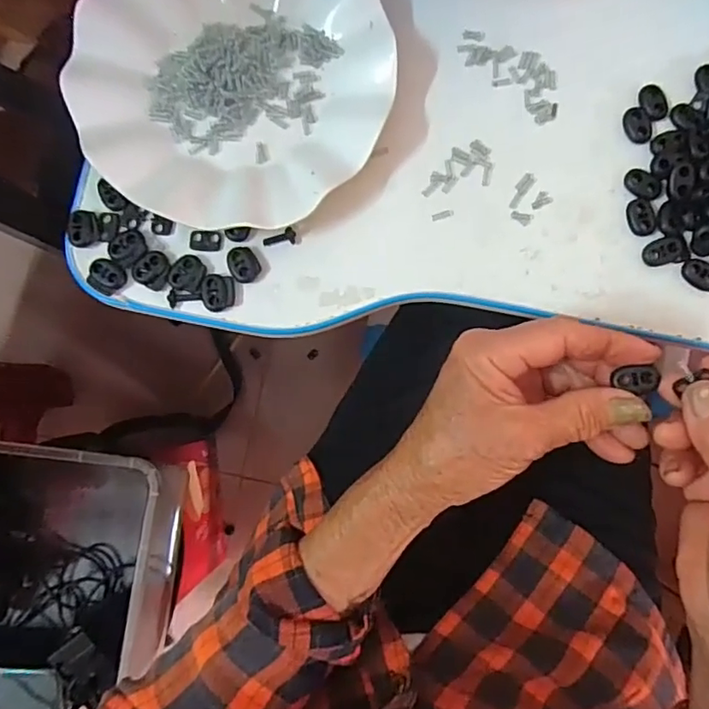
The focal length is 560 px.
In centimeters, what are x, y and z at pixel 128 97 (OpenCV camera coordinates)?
(-13.2, -15.1, 33.3)

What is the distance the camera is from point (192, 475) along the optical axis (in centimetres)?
85.1

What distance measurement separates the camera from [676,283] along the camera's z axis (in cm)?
30.6

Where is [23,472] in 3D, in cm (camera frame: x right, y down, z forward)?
(-36.6, 13.1, 65.2)

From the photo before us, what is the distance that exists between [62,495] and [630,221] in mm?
642

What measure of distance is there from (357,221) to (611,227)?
0.148 m

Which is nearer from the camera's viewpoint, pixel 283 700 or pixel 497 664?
pixel 283 700

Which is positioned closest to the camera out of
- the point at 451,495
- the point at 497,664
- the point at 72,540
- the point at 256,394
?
the point at 451,495

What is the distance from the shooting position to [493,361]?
0.259 metres

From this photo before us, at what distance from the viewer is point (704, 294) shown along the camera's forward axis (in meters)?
0.305

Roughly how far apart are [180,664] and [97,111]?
1.023 ft

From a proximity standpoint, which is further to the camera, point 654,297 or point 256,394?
point 256,394

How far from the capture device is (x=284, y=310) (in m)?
0.324

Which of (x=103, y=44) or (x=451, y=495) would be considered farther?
(x=103, y=44)

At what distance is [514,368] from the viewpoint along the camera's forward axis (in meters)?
0.259

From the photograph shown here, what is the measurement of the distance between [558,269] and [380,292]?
0.104 meters

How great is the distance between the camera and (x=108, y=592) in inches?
24.14

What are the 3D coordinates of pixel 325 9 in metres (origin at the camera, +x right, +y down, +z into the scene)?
(-0.017, -0.206, 0.327)

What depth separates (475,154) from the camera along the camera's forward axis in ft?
1.059

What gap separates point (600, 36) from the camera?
321mm

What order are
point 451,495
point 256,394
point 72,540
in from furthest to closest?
point 256,394 → point 72,540 → point 451,495

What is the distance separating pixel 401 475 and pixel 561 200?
0.601ft

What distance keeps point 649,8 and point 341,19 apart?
0.613 feet
